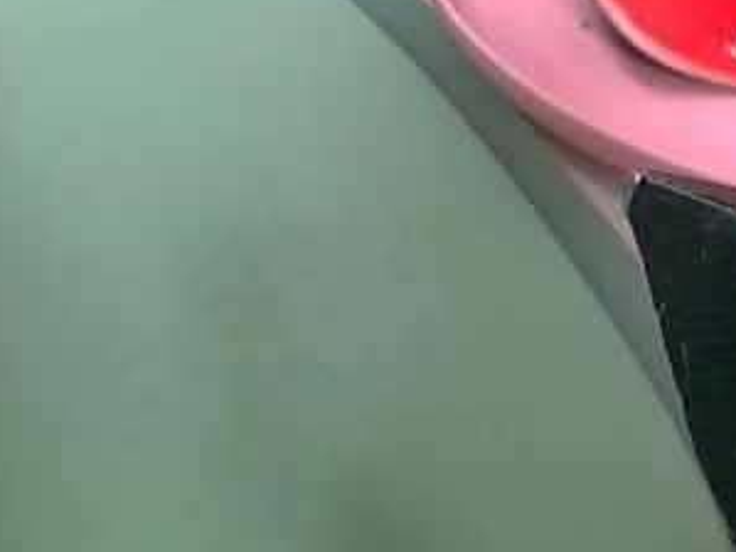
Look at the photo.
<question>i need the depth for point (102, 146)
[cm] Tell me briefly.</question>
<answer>Roughly 24.3 centimeters.</answer>
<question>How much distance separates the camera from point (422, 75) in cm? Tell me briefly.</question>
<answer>Around 27.4 centimeters.</answer>
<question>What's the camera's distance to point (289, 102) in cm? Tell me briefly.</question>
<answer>Approximately 26.1 centimeters.</answer>
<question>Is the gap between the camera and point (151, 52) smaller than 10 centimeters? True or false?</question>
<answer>false</answer>
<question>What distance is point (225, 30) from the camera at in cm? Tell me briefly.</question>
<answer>Around 27.6 centimeters.</answer>
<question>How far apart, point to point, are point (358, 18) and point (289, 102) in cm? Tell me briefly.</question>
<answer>4.2 centimeters</answer>
